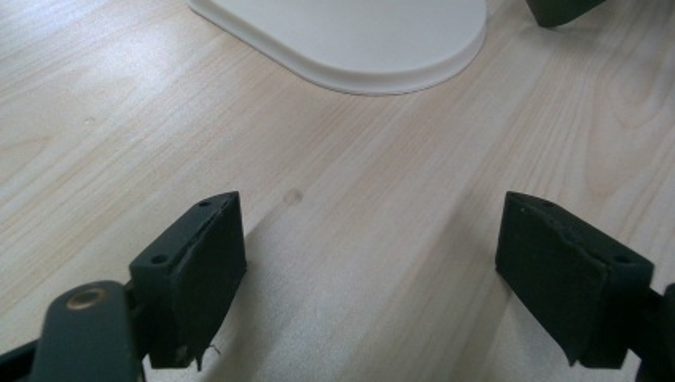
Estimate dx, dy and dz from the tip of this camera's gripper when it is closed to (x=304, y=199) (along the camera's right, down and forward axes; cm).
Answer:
(-2.0, -0.5, 0.2)

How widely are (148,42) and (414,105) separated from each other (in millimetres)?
120

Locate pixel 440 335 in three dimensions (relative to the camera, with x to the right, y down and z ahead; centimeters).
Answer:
(2.8, 3.9, 9.3)

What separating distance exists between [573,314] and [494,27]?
0.14 metres

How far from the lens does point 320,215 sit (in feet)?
0.37

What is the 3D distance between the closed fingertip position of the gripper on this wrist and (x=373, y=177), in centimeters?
1.4

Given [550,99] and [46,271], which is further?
[550,99]

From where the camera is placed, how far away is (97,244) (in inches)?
4.20

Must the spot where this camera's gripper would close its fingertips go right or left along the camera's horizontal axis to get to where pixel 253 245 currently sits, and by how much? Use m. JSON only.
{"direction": "left", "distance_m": 0.036}

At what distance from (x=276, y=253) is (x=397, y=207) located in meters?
0.04

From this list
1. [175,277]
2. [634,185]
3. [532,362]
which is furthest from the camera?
[634,185]

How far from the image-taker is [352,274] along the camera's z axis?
10.2 cm

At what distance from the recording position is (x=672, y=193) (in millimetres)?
113

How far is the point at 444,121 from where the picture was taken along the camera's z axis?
0.431 feet

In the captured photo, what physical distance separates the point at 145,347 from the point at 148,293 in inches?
0.40

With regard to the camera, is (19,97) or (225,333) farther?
(19,97)

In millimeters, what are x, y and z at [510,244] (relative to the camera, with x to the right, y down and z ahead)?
(43, 13, 86)

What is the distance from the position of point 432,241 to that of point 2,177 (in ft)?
0.48

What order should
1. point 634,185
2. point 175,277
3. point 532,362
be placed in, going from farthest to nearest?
point 634,185, point 532,362, point 175,277

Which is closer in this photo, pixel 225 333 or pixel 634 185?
pixel 225 333

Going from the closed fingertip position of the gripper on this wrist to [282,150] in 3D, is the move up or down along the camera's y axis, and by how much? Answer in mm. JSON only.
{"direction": "up", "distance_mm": 22}

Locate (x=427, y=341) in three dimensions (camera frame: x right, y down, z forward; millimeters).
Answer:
(24, 40, 93)

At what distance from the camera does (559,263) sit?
0.07 metres

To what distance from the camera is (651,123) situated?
0.13m

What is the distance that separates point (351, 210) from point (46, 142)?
114 millimetres

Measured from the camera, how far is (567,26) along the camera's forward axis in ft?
0.52

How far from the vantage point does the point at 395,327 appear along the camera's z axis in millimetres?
95
